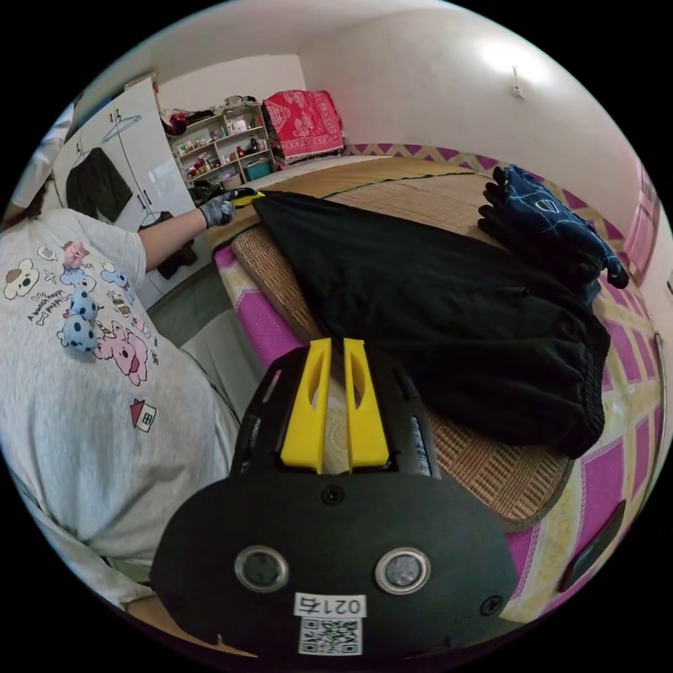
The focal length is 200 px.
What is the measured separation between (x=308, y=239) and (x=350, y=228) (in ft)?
0.372

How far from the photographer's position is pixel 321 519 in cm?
3.8

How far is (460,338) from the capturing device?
0.772 feet

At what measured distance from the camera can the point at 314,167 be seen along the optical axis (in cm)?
159.2

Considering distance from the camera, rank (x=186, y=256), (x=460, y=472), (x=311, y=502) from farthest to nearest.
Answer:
(x=186, y=256) → (x=460, y=472) → (x=311, y=502)

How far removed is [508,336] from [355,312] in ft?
0.763

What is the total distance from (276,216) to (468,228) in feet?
2.029

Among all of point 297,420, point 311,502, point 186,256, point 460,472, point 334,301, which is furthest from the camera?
point 186,256

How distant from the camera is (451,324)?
252 millimetres

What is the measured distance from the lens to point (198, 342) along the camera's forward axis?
0.551 metres

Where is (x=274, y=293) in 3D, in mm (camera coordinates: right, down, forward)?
(-127, -96, 373)

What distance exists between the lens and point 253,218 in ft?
2.187

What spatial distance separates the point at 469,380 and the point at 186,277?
3173 mm

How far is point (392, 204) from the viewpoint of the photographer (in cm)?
58.1

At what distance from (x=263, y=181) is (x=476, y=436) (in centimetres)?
244.1

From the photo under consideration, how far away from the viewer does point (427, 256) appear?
359 mm

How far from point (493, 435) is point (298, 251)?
0.490m

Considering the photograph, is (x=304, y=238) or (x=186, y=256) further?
(x=186, y=256)

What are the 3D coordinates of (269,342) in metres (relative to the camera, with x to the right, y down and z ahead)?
(-0.114, 0.001, 0.315)

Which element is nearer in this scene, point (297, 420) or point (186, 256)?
point (297, 420)

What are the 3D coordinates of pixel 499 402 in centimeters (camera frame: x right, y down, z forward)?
(17.2, 6.5, 16.4)

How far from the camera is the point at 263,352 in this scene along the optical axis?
30.7cm

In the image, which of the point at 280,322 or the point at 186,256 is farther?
the point at 186,256
